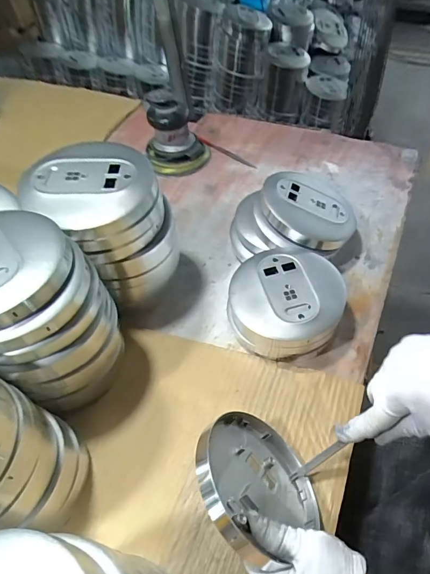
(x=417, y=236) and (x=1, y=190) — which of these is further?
(x=417, y=236)

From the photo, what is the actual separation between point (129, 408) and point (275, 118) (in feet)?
3.589

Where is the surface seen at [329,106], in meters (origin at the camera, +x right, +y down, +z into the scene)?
(0.346, -0.509, 1.201)

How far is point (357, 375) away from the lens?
17.09 inches

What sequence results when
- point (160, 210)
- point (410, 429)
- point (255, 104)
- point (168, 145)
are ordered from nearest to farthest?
point (410, 429) → point (160, 210) → point (168, 145) → point (255, 104)

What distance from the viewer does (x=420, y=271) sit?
53.53 inches

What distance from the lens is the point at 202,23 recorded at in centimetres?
120.9

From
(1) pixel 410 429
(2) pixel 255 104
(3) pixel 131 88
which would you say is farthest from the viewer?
(3) pixel 131 88

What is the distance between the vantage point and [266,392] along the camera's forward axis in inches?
16.70

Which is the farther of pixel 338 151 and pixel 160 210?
pixel 338 151

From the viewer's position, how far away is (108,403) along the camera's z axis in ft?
1.476

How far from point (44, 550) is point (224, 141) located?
2.382ft

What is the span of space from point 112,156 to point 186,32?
923mm

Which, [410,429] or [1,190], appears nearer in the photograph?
[410,429]

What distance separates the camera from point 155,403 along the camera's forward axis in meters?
0.441

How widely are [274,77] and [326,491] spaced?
44.66 inches

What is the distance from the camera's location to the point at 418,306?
1.300 metres

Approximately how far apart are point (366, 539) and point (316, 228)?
14.76 inches

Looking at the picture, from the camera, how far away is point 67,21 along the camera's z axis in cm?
154.1

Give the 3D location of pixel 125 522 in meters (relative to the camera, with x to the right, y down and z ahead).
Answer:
(-0.084, 0.225, 0.352)

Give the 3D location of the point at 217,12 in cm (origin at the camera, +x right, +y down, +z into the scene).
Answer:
(2.7, -71.6, 120.8)

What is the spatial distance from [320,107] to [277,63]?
0.161 meters

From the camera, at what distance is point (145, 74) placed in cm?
139.4
